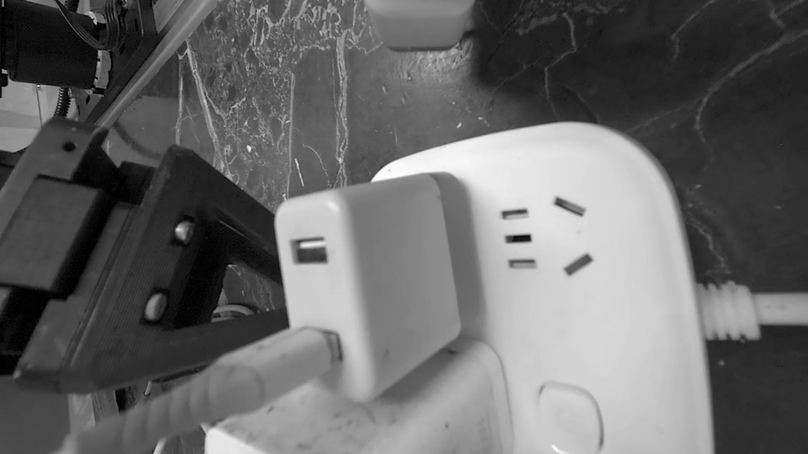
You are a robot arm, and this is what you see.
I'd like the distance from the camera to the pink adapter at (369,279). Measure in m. 0.07
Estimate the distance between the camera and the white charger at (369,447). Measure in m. 0.07
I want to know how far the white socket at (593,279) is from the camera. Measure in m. 0.09
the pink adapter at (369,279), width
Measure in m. 0.04
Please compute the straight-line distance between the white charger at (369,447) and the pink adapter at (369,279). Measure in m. 0.03
